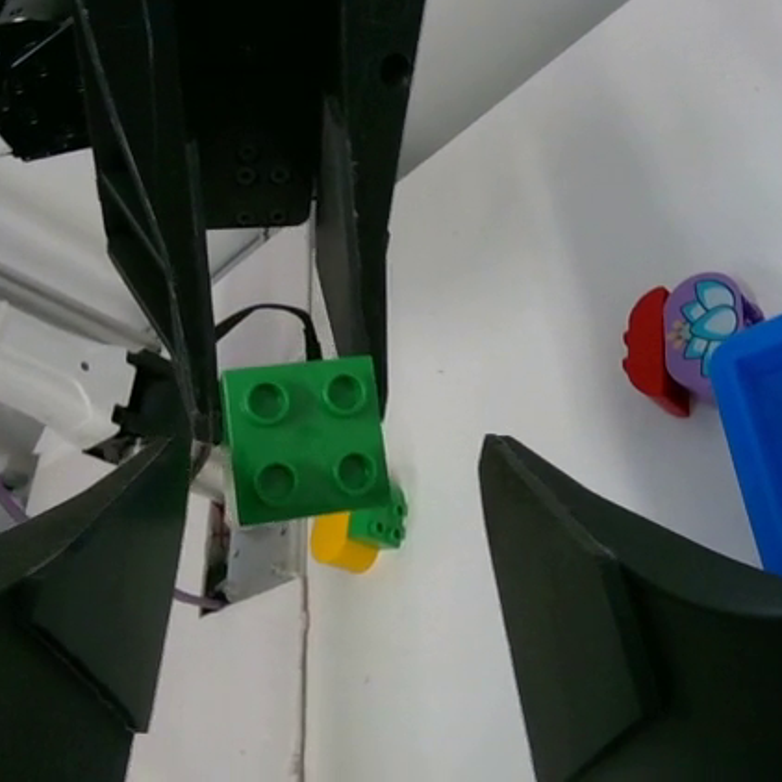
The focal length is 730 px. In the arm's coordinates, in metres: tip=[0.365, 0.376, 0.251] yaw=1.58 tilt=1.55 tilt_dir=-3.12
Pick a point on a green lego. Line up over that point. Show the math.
Green lego: pixel (302, 421)
Where the gripper would land: (333, 452)
Offset right in the image ≈ -0.001 m
Offset up in the image ≈ 0.004 m
Image right, in the arm's axes = (cos(yaw), sin(yaw)) = (cos(1.58), sin(1.58)) = (-0.009, 1.000)
Image up, in the arm's axes = (-sin(yaw), cos(yaw)) = (-1.000, -0.009)
Move = offset right × image right + offset up × image up = -0.001 × (-0.009, 1.000) + 0.004 × (-1.000, -0.009) = (-0.004, -0.001) m
Target = tip + move = (0.365, 0.376) + (-0.004, -0.001) = (0.361, 0.375) m
Distance to move = √((-0.004)² + (-0.001)²) = 0.004 m
Already lined up (within 0.02 m)? 0.004 < 0.02, so yes
